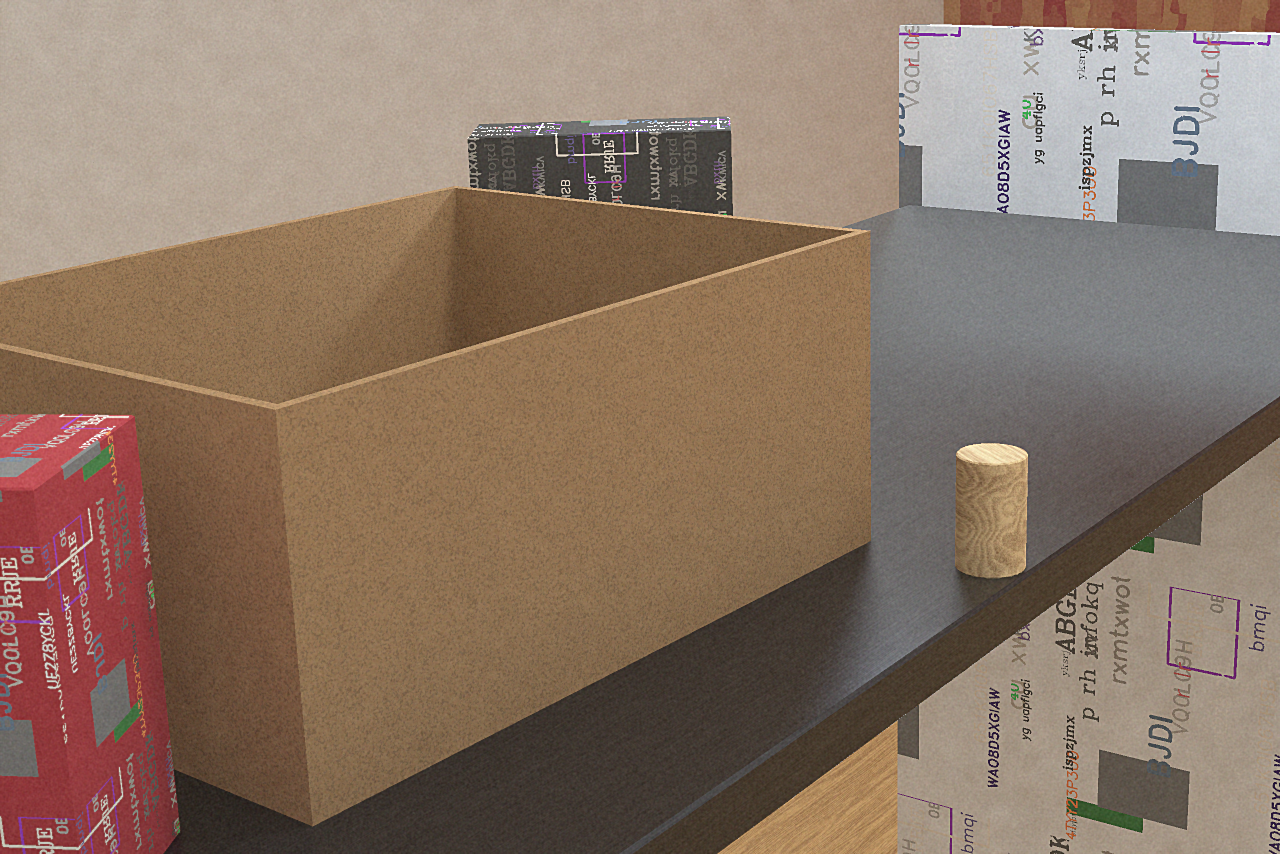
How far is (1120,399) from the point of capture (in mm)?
1323

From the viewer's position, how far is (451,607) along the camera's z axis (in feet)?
2.695

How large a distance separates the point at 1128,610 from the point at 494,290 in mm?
1039

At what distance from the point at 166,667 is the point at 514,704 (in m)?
0.149

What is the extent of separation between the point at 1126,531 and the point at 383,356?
44.3 centimetres

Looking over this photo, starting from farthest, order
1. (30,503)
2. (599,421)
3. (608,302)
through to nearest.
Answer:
(608,302) > (599,421) > (30,503)

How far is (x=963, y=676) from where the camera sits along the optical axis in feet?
7.069

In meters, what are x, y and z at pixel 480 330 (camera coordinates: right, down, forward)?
(-0.098, -0.059, 1.218)

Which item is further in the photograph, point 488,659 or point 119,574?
point 488,659

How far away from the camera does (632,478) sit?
90.2 cm

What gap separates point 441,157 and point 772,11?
1.033 metres

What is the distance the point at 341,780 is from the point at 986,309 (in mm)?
923

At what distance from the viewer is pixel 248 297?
109.1 cm

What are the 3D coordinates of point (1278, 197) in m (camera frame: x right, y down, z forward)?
(0.587, -0.211, 1.822)

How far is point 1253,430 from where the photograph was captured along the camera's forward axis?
1.277 m

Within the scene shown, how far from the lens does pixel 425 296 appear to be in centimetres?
119.7

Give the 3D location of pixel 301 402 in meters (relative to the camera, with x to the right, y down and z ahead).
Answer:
(-0.126, -0.009, 0.740)

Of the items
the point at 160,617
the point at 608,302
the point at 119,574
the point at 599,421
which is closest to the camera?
the point at 119,574

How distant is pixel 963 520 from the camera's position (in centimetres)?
101.2

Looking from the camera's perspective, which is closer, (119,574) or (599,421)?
(119,574)

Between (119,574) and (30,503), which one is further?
(119,574)

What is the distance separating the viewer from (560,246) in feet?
3.802

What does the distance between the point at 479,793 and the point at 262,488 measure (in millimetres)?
156
